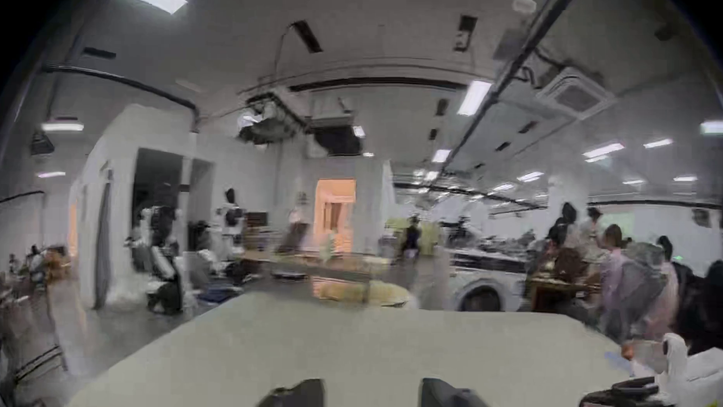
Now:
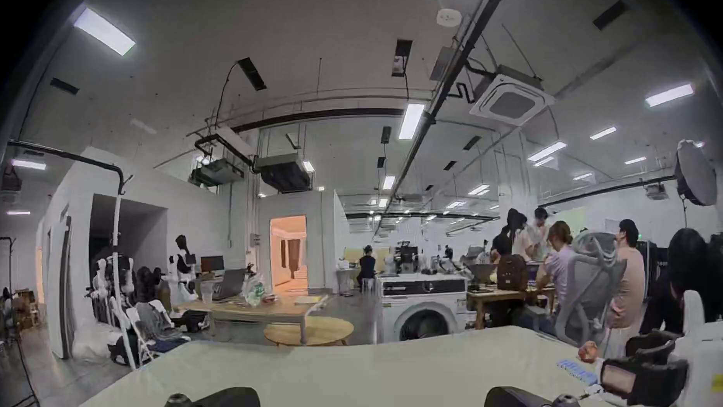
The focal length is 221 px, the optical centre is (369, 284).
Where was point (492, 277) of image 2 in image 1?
[549, 266]
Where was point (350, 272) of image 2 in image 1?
[393, 241]
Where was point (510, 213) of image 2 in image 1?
[565, 206]
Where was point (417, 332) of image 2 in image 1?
[469, 307]
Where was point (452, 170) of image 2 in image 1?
[505, 152]
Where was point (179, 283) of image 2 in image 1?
[224, 235]
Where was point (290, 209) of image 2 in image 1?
[338, 172]
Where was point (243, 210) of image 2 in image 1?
[291, 169]
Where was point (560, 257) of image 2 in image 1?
[612, 260]
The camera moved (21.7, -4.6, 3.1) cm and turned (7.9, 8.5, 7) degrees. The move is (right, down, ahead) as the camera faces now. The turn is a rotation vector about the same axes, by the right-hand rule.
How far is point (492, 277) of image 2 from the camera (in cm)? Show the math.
In image 1: (549, 266)
Lens distortion: too large to triangulate
Estimated depth ≈ 150.0 cm
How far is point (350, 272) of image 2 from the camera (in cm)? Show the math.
In image 1: (393, 241)
Lens distortion: small
Without the rotation = (393, 241) rotated by (-7.9, -8.5, -7) degrees = (357, 272)
Disparity in x = 357 - 350 = 7 px, too small to triangulate
Estimated depth ≈ 622.9 cm
